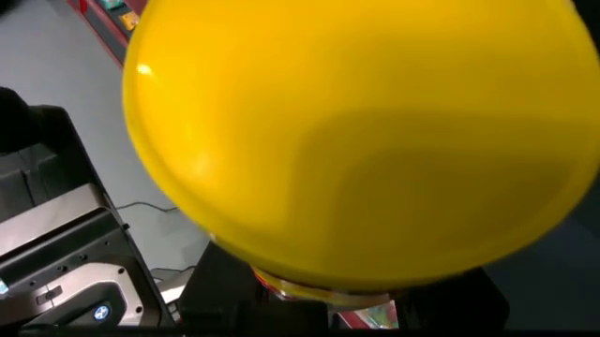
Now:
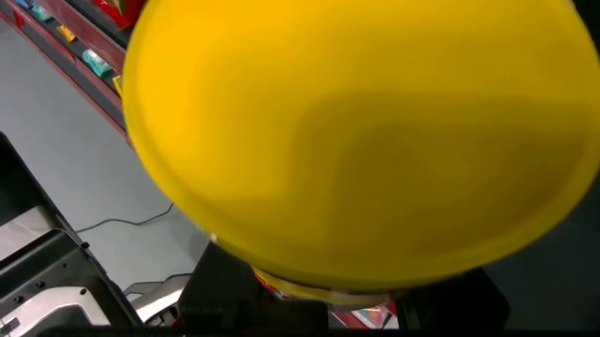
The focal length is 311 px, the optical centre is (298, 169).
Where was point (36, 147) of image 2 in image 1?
[82, 125]
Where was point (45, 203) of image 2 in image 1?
[95, 181]
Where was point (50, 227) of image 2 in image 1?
[97, 205]
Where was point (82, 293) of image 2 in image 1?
[119, 272]
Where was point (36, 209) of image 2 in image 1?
[87, 186]
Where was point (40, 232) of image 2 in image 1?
[89, 208]
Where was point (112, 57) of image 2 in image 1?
hidden
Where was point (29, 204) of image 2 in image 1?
[81, 180]
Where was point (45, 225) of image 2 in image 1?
[94, 202]
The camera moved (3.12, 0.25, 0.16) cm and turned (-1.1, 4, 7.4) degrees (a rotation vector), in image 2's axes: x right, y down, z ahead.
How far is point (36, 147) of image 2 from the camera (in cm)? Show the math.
Same point in image 1: (82, 125)
Lens distortion: small
Without the rotation = (82, 125) rotated by (1.1, -4, -7.4) degrees = (43, 148)
Disparity in x = 43 - 36 = 7 px, too small to triangulate
Estimated depth: about 144.6 cm
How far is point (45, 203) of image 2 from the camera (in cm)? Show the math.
Same point in image 1: (95, 181)
Lens distortion: small
Without the rotation = (95, 181) rotated by (1.1, -4, -7.4) degrees = (66, 204)
Disparity in x = 66 - 45 = 21 px
Pixels from centre = 66 - 298 = -232 px
Depth = (focal length * move right - pixels from centre * move ahead) / disparity = (311 * 3.12 - (-232) * 0.16) / 21 = (970.32 - (-37.12)) / 21 = 1007.44 / 21 = 48.0 cm
